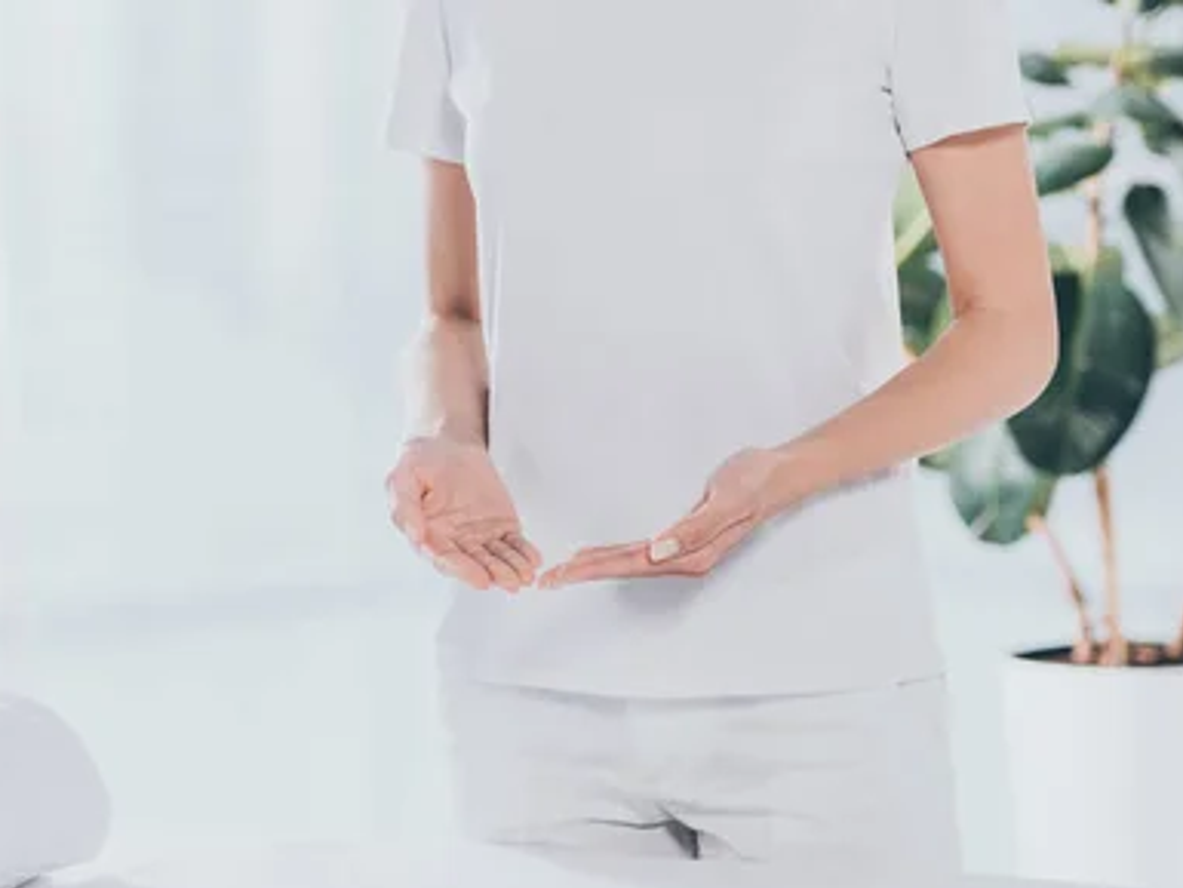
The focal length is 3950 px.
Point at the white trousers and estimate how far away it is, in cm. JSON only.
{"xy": [708, 775], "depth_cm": 275.7}
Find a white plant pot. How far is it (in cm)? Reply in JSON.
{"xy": [1135, 775], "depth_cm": 443.3}
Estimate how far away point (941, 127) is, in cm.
274.7
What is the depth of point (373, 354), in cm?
545.2
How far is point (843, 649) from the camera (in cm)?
275.7
